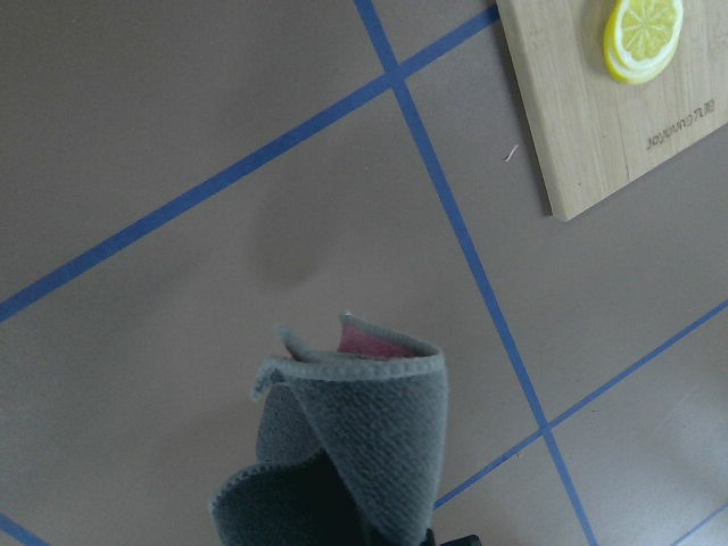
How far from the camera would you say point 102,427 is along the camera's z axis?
14.57 inches

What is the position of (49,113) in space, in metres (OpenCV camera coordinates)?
(-0.169, -0.088, 0.283)

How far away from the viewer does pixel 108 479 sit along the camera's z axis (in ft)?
1.277

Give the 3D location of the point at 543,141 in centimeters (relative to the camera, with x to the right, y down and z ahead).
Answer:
(13.2, -9.9, 39.0)

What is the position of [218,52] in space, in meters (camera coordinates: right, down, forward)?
(-0.083, -0.127, 0.301)

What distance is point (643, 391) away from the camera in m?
0.580

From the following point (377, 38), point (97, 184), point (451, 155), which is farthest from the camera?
point (451, 155)

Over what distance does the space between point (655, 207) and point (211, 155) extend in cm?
38.4

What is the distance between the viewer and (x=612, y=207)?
0.454 metres

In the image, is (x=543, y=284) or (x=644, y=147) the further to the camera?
(x=543, y=284)

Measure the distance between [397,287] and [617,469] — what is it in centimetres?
41.3

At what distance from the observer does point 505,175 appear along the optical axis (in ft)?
1.322

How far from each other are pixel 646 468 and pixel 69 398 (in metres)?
0.638

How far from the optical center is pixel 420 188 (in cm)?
38.1

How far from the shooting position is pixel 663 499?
27.53 inches

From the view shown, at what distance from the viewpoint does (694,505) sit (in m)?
0.738

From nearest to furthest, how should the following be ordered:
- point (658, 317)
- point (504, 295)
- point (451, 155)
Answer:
point (451, 155), point (504, 295), point (658, 317)

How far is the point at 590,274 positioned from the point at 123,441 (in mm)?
408

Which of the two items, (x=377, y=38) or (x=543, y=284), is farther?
(x=543, y=284)

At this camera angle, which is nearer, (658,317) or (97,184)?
(97,184)

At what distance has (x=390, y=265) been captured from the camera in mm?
400

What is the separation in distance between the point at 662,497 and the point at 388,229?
1.922 ft

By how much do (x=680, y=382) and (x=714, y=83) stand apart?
336mm
